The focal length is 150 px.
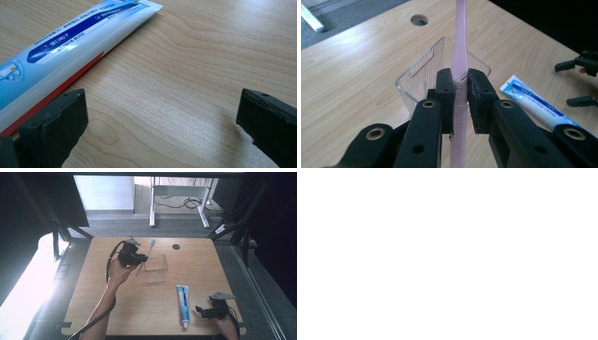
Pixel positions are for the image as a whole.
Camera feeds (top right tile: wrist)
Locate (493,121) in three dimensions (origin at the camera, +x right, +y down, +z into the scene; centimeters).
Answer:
(2.3, 2.0, 8.1)

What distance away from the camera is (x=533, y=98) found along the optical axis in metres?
0.309

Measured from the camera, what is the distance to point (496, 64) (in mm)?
374

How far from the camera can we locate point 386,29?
0.383 m

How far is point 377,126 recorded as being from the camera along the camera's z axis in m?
0.064

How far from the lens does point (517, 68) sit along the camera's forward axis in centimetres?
37.7

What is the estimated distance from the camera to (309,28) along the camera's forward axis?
110.4 centimetres

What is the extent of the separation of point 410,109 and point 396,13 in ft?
1.015

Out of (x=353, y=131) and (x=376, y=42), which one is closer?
(x=353, y=131)

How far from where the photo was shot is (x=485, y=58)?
37.8cm

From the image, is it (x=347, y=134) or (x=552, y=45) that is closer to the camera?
(x=347, y=134)

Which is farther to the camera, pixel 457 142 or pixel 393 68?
pixel 393 68

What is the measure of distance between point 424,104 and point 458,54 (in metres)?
0.048

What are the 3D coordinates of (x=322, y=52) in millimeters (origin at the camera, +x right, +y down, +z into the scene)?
(-273, -69, 326)

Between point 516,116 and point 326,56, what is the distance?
0.395 meters

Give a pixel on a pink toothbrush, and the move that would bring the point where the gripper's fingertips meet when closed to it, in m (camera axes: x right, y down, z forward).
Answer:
(460, 59), offset (0.003, -0.012, -0.002)

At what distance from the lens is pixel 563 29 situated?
589 millimetres

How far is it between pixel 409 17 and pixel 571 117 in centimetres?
46.6
